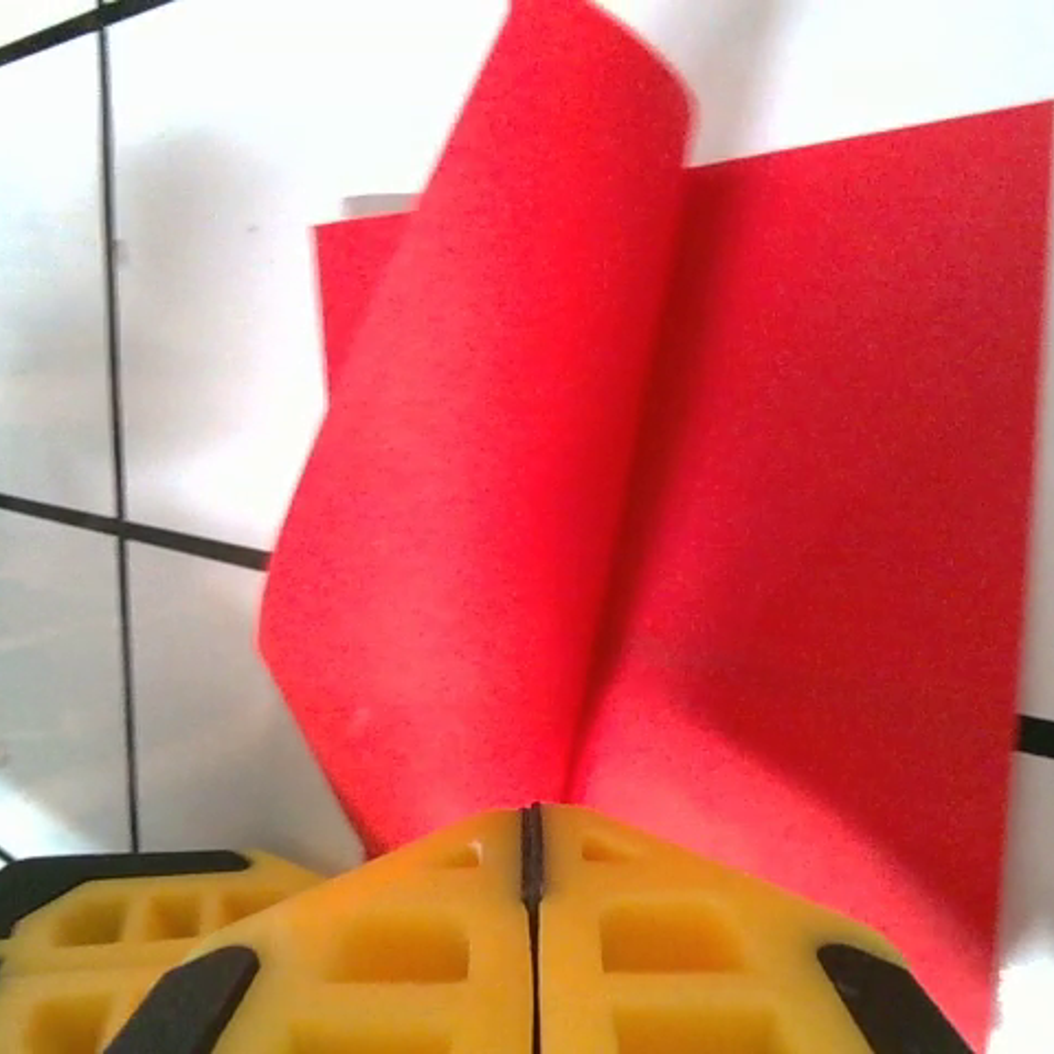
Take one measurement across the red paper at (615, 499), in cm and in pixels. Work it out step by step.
True size ≈ 7.9 cm
Opposite edges: (315, 454), (1023, 560)
Apparent size = √((1023 − 315)² + (560 − 454)²) = 716 px
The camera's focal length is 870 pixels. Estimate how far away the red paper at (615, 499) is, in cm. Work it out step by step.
Depth = focal length × true size ÷ apparent size = 870 × 7.9 ÷ 716 = 9.6 cm
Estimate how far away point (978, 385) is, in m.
0.09
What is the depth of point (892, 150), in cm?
8.9
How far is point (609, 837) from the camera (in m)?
0.08
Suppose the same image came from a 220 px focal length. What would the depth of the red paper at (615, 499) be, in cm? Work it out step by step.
Depth = focal length × true size ÷ apparent size = 220 × 7.9 ÷ 716 = 2.4 cm
